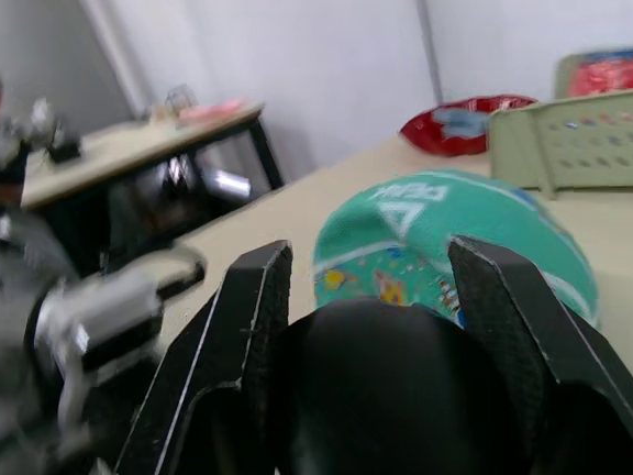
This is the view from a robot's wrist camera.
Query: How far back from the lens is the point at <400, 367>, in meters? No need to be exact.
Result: 0.07m
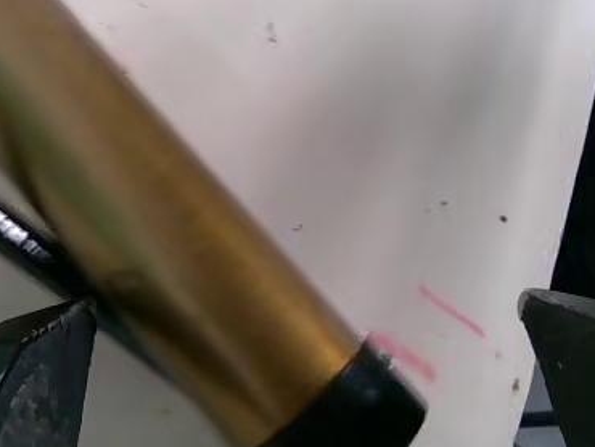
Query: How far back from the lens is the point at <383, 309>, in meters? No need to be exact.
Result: 0.15m
